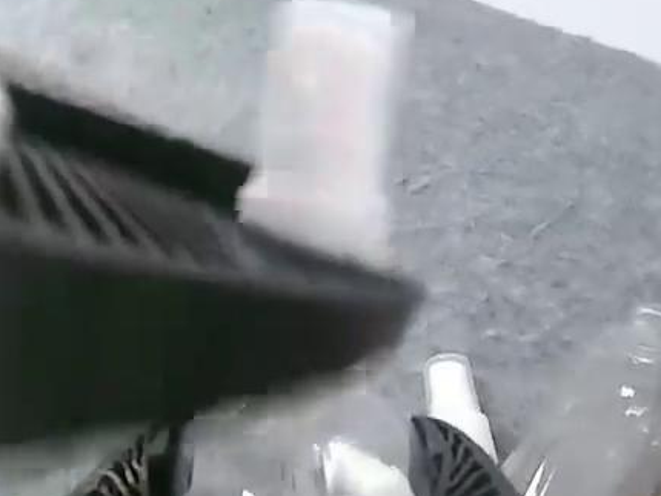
<question>what's the gap in depth from the spot at <171, 478> to the spot at <40, 37></question>
<answer>The spot at <40, 37> is farther by 26.5 cm.</answer>
<question>Work out how far the spot at <8, 340> is from the camera's viewpoint.</question>
<answer>Roughly 6.0 cm from the viewpoint.</answer>
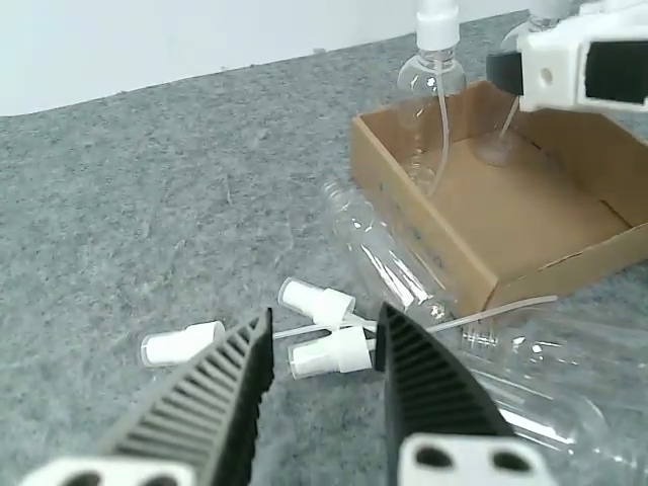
<question>Work out how far the spot at <169, 182> is from the camera's viewpoint.</question>
<answer>Roughly 35.4 cm from the viewpoint.</answer>
